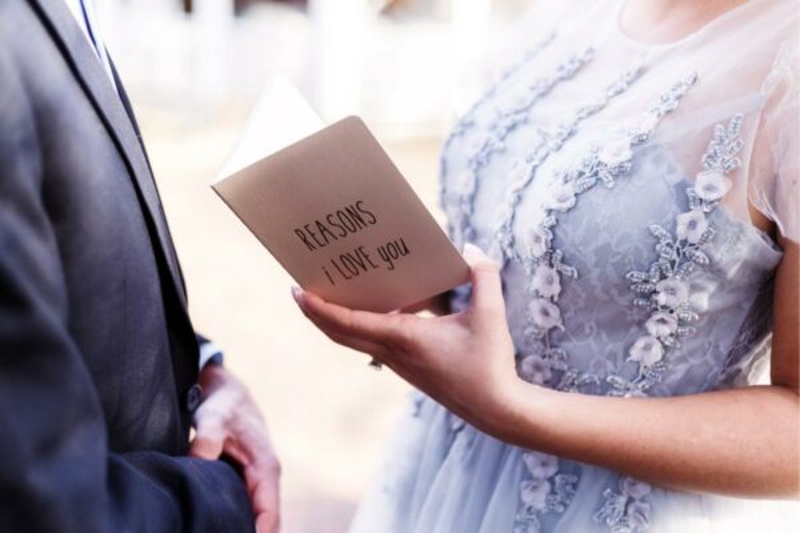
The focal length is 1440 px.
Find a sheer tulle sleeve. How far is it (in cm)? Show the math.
Position in the image: (778, 147)
Edge pixels: (780, 232), (788, 43)
Size in the image = √((788 - 780)² + (232 - 43)²) = 189 px
Real size ≈ 14.0 cm
Depth = focal length · real size / size in the image = 1440 · 14.0 / 189 = 106.7 cm
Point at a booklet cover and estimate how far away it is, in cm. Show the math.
Position in the image: (346, 221)
Edge pixels: (250, 165), (455, 285)
Size in the image = √((455 - 250)² + (285 - 165)²) = 238 px
Real size ≈ 17.1 cm
Depth = focal length · real size / size in the image = 1440 · 17.1 / 238 = 103.5 cm
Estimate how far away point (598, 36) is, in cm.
129.0
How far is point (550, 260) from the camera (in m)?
1.147
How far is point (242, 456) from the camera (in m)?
1.141
